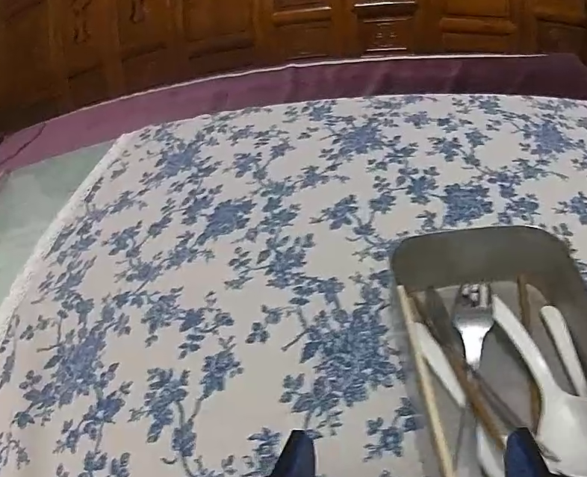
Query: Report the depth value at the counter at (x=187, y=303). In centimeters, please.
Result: 37.1 cm
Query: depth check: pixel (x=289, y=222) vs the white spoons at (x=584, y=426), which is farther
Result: pixel (x=289, y=222)
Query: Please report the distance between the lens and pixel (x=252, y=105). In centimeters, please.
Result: 99.0 cm
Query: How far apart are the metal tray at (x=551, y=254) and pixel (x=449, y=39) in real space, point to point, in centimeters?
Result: 104.2 cm
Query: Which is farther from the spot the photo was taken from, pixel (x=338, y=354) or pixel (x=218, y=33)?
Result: pixel (x=218, y=33)
